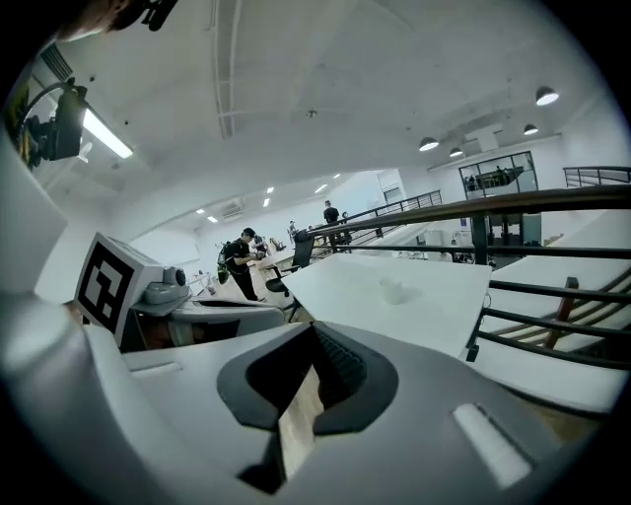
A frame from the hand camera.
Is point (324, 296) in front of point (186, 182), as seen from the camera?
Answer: Yes.
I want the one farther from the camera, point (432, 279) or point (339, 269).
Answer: Point (339, 269).
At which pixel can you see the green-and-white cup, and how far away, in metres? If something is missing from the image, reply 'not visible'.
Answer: not visible
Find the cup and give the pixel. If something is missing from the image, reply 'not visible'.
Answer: (393, 290)
